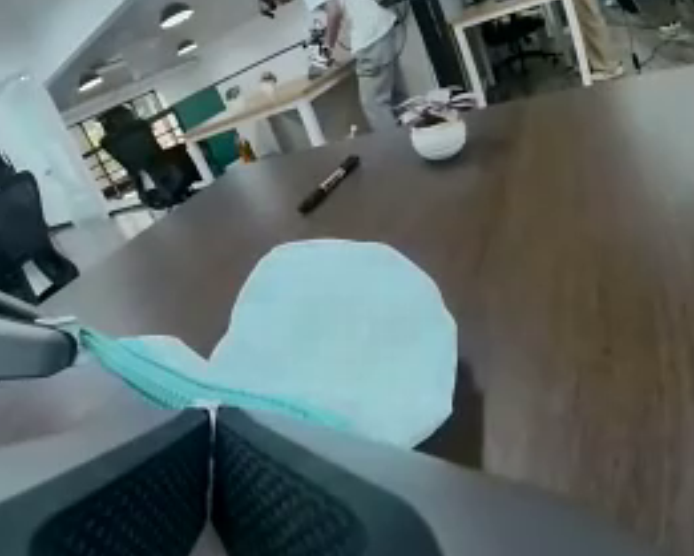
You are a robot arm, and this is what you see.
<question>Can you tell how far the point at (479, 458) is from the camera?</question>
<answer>The camera is 17.6 centimetres from the point at (479, 458).</answer>
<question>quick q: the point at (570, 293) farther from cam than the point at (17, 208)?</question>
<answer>nope</answer>
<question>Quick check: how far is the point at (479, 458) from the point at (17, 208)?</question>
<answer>It's about 184.4 centimetres.</answer>
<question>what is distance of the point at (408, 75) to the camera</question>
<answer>The camera is 250.1 centimetres from the point at (408, 75).</answer>
